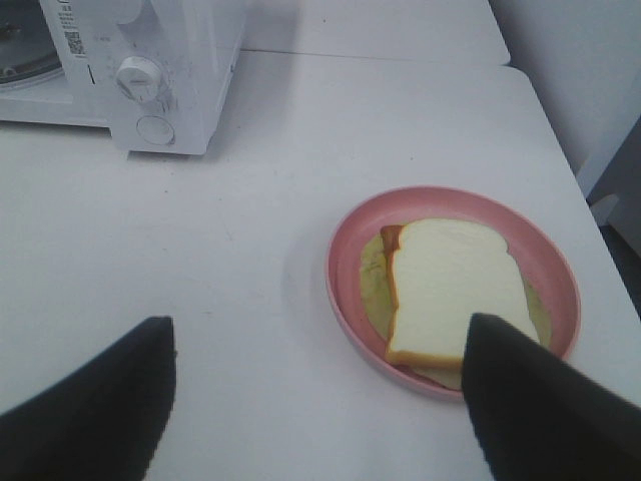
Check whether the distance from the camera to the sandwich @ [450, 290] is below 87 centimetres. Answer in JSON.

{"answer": true}

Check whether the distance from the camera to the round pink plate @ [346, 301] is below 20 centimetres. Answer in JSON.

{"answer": false}

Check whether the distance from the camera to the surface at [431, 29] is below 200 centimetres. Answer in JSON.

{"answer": true}

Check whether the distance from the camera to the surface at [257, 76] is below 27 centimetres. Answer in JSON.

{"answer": false}

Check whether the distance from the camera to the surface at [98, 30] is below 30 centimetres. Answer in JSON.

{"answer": false}

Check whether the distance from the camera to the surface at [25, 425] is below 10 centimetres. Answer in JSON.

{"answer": true}

